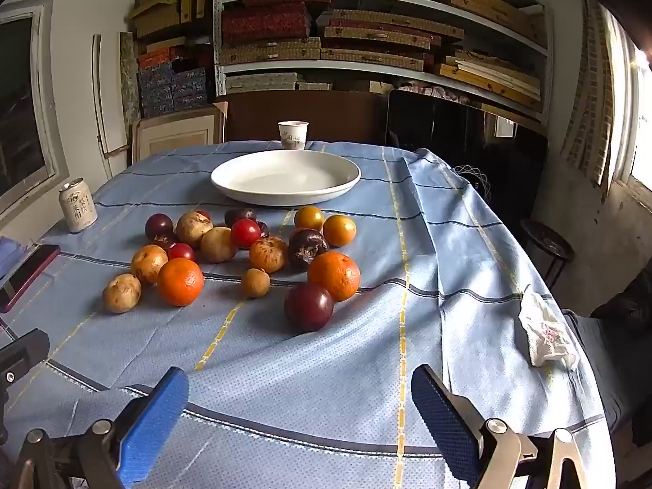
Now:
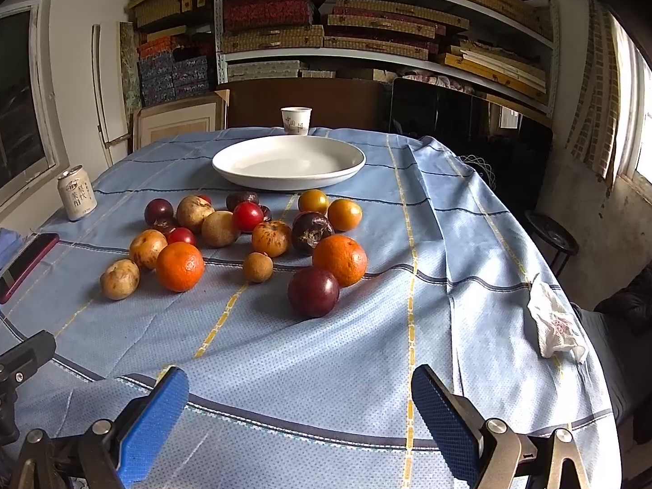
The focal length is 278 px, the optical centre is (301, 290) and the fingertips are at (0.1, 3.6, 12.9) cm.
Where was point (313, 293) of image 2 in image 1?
[308, 308]
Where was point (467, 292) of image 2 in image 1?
[458, 305]
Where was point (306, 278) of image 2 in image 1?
[302, 294]
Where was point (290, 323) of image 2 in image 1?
[286, 337]
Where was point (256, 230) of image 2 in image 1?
[254, 247]
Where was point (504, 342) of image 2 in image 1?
[495, 352]
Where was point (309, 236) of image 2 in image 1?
[304, 252]
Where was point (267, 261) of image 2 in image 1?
[264, 277]
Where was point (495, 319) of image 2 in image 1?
[486, 330]
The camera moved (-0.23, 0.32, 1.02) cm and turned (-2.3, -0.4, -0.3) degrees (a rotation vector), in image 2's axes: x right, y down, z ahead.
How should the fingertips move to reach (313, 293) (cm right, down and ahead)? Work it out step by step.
Same point in image 1: (308, 308)
Lens distortion: small
With the camera's turn undone = (308, 308) rotated by (2.3, 0.4, 0.3) degrees = (310, 297)
Disparity in y = 297 − 293 = 4 px, too small to triangulate
Depth ≈ 20.4 cm
Right of the camera = (x − centre x) × depth / focal length = (313 − 301) × 20.4 / 278 = 0.9 cm
Down from the camera = (y − centre y) × depth / focal length = (293 − 290) × 20.4 / 278 = 0.2 cm
From the fingertips = (right, down, depth) − fingertips = (0.9, 0.2, 20.4) − (0.1, 3.6, 12.9) = (0.8, -3.4, 7.5) cm
If I closed now, would that point be between the fingertips? no
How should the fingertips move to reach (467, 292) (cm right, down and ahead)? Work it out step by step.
Same point in image 1: (458, 305)
Lens distortion: too large to triangulate
Depth ≈ 23.3 cm
Right of the camera ≈ 16.0 cm
Down from the camera ≈ 0.2 cm
From the fingertips = (right, down, depth) − fingertips = (16.0, 0.2, 23.3) − (0.1, 3.6, 12.9) = (15.9, -3.4, 10.4) cm
If I closed now, would that point be between the fingertips? no
